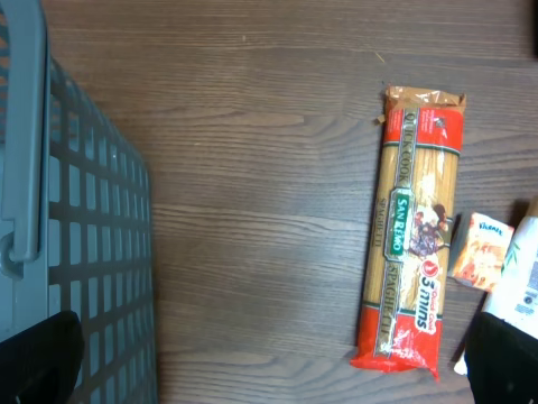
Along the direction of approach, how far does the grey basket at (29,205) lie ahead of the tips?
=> 7.0cm
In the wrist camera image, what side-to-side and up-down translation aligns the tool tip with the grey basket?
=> 10.4cm to the left / 0.2cm up
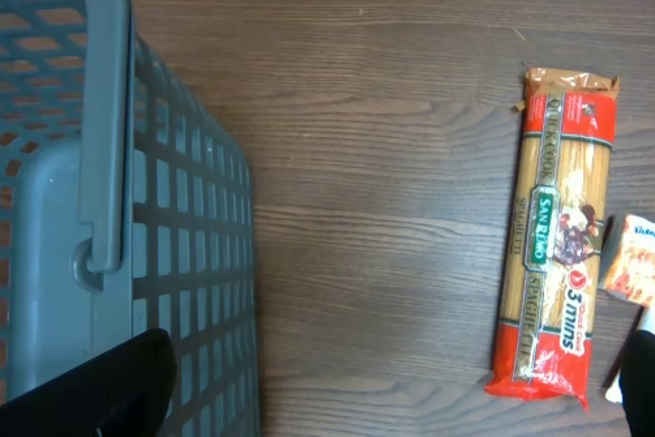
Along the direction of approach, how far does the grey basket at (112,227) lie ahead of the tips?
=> 6.6cm
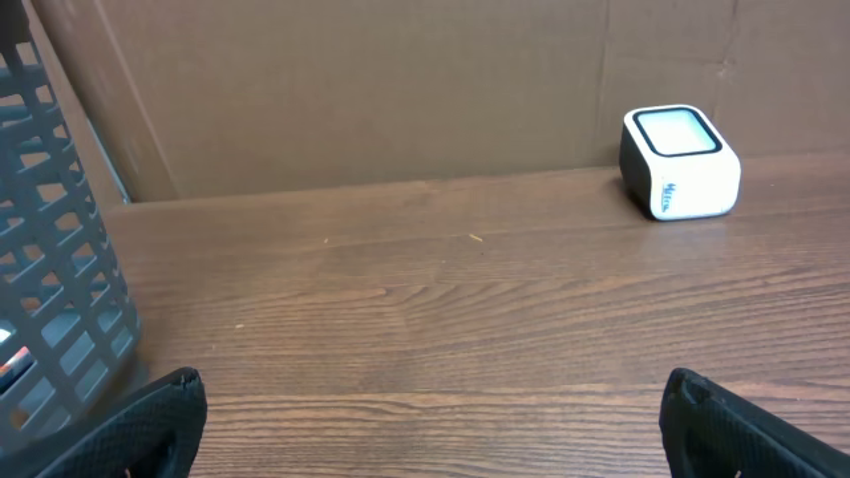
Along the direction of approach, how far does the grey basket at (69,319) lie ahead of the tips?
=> 13.9cm
